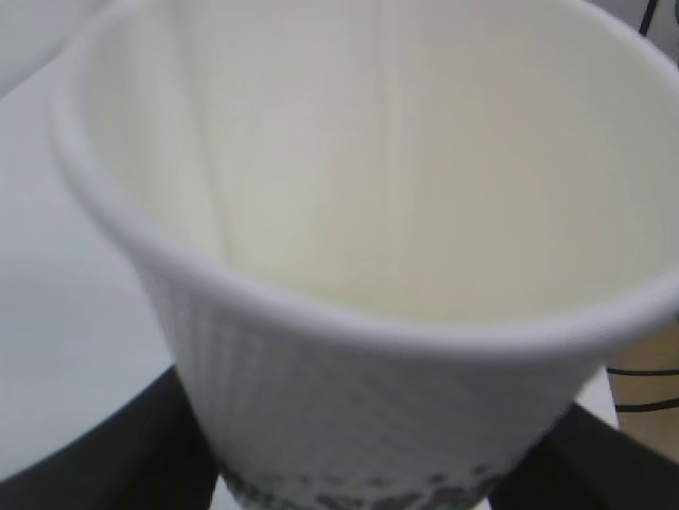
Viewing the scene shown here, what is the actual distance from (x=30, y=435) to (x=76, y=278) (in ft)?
0.381

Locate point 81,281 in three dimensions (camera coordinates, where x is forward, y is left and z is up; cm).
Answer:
(36.6, 18.0, -3.0)

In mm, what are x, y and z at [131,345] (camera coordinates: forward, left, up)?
(326, 130, -67)

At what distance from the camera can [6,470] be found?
10.54 inches

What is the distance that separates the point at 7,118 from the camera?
521mm

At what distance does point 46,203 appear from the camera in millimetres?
427

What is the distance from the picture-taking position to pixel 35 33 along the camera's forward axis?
0.599 m

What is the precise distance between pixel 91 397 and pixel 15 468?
0.048 meters

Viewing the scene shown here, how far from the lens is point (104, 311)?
34.6 cm

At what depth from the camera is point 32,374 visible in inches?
12.20

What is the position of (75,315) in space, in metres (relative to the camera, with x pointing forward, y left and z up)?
(0.344, 0.172, -0.050)

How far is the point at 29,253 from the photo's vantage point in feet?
1.262

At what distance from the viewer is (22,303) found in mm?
349

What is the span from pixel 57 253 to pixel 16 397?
12.1 cm

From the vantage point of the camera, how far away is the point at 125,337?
331 millimetres
